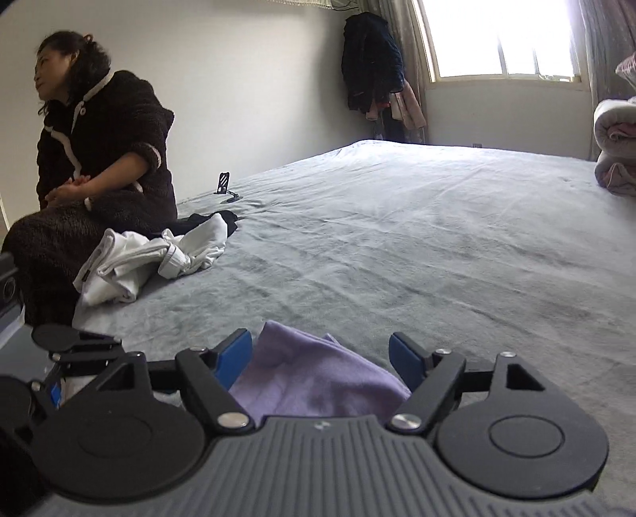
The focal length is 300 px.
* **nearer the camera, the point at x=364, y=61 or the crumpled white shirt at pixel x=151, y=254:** the crumpled white shirt at pixel x=151, y=254
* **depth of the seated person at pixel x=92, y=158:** 0.55 metres
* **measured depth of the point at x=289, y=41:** 1.89 metres
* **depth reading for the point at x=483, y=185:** 0.68 metres
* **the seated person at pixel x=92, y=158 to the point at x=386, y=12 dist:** 2.66 metres
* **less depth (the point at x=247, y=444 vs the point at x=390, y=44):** the point at x=247, y=444
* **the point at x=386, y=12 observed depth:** 1.89 metres
